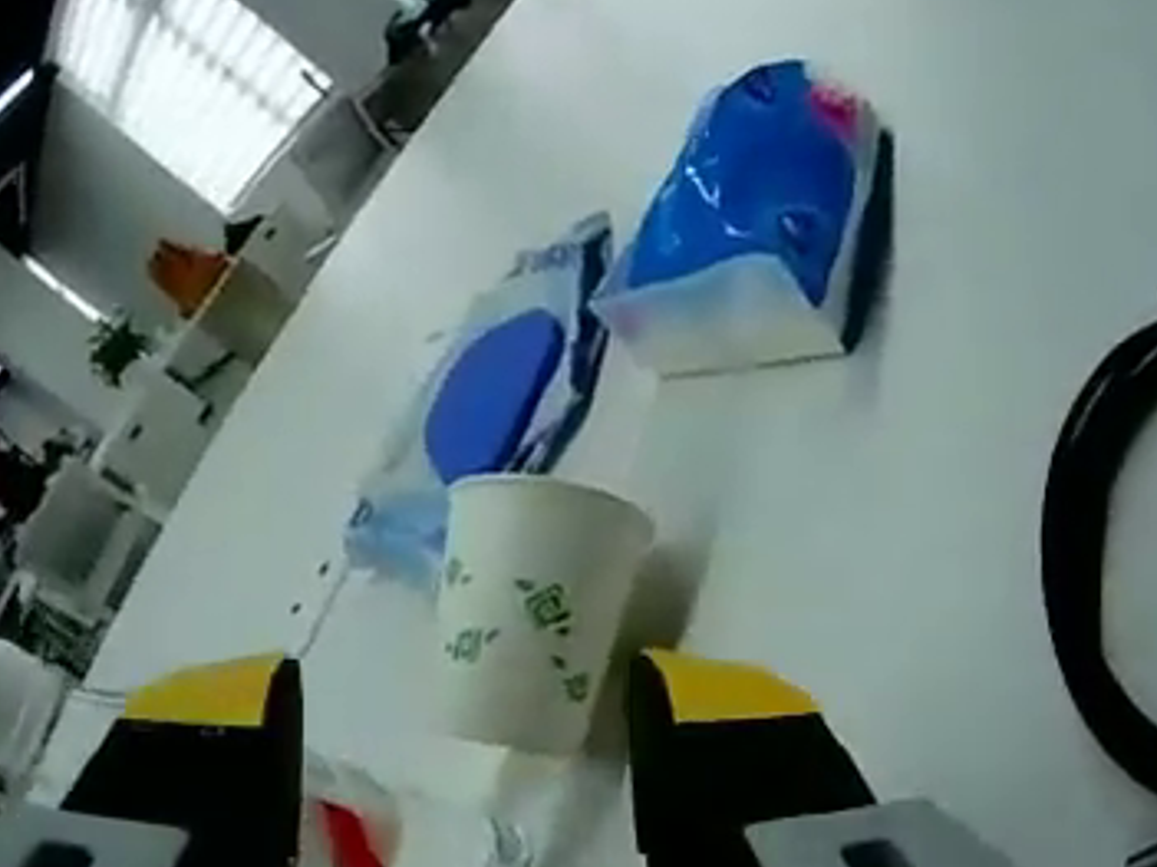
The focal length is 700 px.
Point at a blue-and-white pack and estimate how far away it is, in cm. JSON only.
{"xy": [505, 397], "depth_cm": 37.2}
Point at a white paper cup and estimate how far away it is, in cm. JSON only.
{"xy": [542, 555], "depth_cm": 20.6}
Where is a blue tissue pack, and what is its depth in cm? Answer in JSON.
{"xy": [753, 258], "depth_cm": 22.5}
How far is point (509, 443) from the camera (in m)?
0.35
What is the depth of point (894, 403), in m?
0.20
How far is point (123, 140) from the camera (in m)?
4.68
